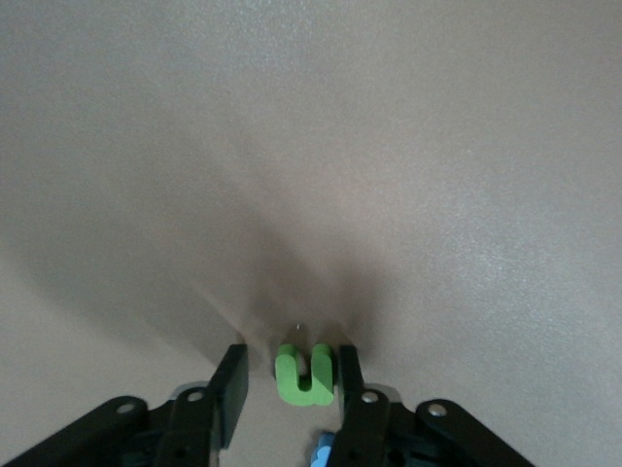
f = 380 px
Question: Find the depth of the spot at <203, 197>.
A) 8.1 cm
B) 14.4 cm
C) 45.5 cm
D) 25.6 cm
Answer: B

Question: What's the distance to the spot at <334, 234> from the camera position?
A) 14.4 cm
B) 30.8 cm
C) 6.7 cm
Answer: A

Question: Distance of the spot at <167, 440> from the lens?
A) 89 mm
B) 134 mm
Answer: A

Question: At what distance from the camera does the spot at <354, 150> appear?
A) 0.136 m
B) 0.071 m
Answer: A

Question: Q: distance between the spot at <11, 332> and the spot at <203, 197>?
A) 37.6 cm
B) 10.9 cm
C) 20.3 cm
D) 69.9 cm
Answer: B

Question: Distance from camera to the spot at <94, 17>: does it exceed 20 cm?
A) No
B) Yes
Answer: A

